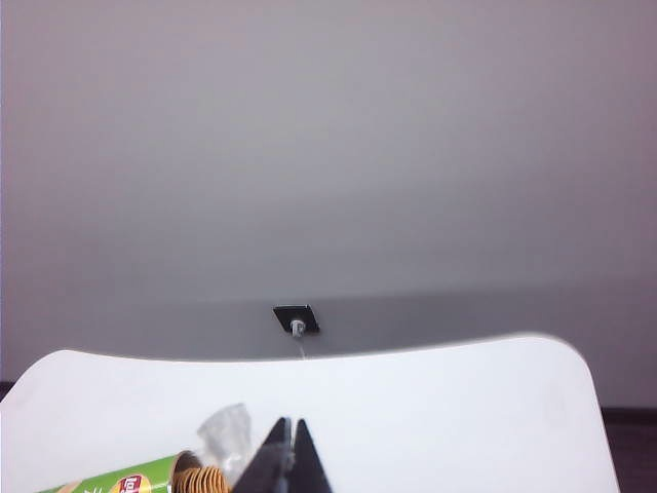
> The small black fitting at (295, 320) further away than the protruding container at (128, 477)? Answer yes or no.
yes
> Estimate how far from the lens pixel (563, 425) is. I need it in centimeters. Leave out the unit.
40.3
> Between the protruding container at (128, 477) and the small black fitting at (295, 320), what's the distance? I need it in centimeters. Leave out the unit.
64.0
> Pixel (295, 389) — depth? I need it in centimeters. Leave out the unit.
51.7
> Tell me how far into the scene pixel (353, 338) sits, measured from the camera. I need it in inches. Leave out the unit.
41.5
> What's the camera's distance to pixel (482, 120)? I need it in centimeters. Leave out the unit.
68.0
